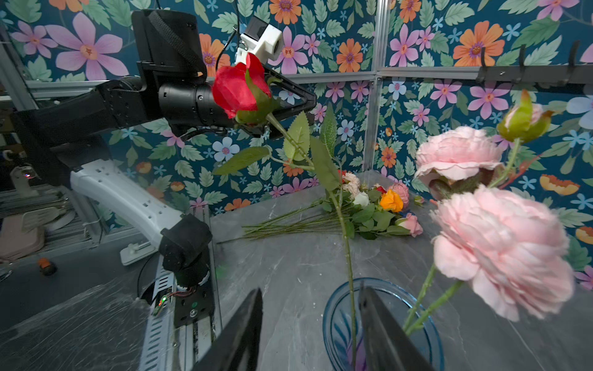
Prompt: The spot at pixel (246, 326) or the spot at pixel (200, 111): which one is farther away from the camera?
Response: spot at pixel (200, 111)

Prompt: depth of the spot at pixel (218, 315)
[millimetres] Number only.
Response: 416

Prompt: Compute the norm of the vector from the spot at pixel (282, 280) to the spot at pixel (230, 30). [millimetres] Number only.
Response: 665

